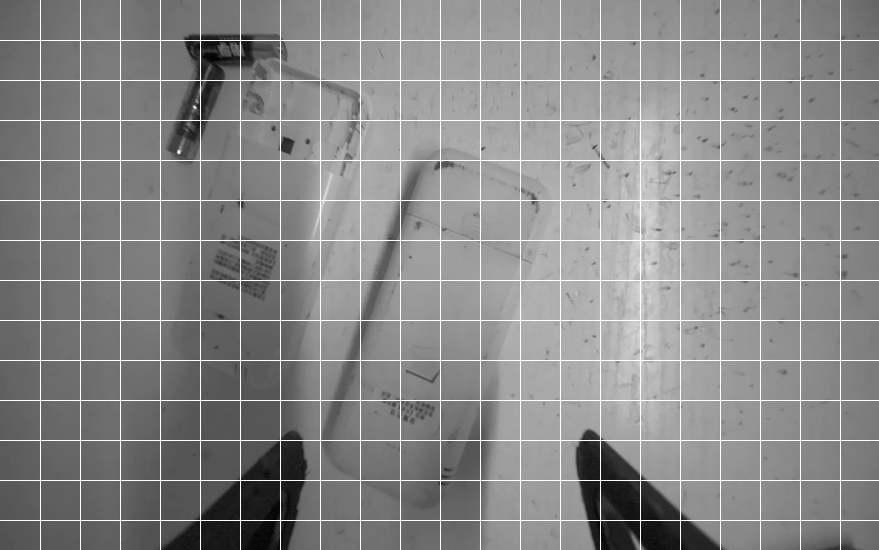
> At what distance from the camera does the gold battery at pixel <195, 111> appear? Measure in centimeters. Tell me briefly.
Looks like 14.0 centimeters.
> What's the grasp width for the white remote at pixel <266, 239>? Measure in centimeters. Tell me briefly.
I'd put it at 5.1 centimeters.
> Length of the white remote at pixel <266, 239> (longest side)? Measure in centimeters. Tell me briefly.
About 12.5 centimeters.
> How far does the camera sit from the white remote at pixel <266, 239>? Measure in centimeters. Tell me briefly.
Somewhere near 12.7 centimeters.
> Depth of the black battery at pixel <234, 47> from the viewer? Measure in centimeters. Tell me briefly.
That's 13.6 centimeters.
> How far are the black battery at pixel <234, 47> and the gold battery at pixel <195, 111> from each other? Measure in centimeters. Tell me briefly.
My estimate is 3.2 centimeters.
